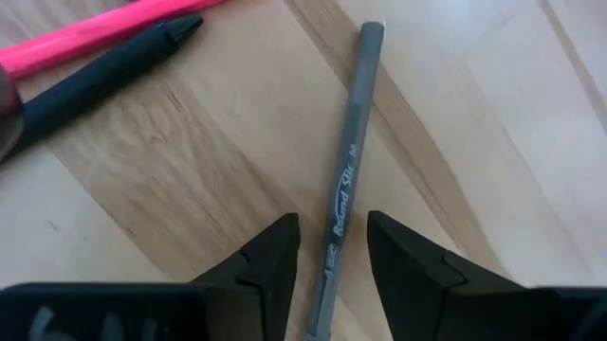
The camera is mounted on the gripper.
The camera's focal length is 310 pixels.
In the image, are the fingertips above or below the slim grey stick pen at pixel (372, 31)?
below

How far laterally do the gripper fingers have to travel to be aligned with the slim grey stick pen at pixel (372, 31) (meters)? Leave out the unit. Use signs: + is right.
0.011

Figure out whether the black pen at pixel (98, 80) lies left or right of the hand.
left

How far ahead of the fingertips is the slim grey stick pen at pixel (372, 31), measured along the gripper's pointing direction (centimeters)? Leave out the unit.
0.9

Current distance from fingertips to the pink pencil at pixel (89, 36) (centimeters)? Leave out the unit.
9.4

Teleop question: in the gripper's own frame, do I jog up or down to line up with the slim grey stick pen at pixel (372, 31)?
up

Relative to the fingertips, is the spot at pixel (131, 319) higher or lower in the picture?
lower

